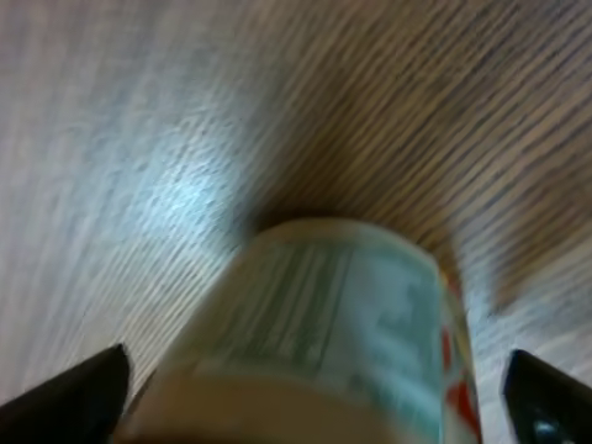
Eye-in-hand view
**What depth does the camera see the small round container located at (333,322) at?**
Roughly 2.8 inches

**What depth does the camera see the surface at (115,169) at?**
Roughly 4.4 inches

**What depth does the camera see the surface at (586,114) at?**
Roughly 2.9 inches

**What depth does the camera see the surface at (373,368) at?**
Roughly 2.6 inches

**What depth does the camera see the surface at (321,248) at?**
Roughly 3.5 inches

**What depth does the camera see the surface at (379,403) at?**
Roughly 2.4 inches

